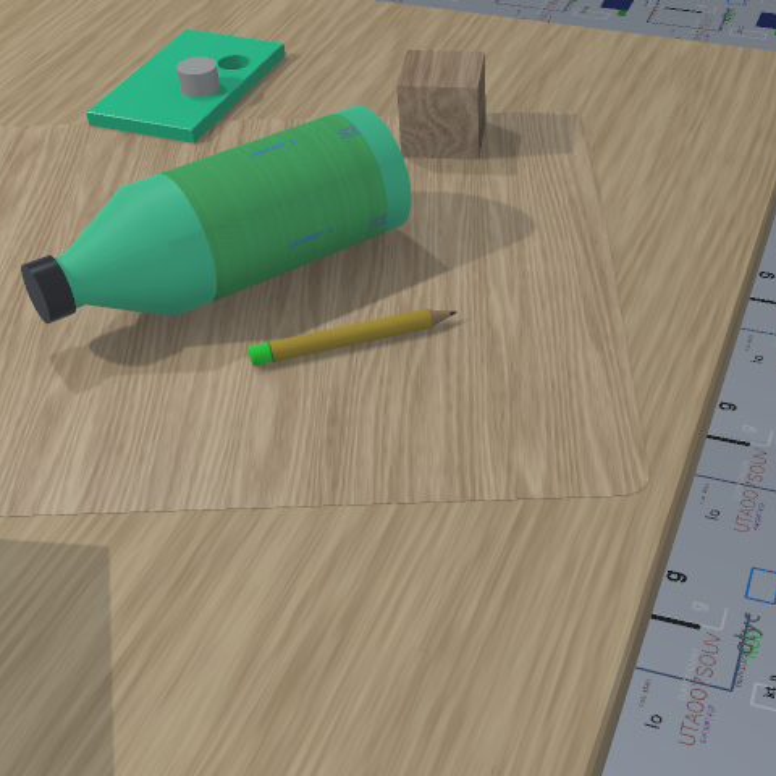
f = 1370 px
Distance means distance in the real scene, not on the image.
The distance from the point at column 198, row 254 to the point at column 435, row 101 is 8 in.
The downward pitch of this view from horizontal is 39°.
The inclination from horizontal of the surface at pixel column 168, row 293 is 81°.
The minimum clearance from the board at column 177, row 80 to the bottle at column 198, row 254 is 4 in.
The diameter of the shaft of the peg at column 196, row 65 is 1 in.
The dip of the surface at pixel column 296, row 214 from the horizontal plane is 70°.
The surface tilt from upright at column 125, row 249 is 38°.
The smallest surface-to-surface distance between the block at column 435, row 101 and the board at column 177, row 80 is 4 in.
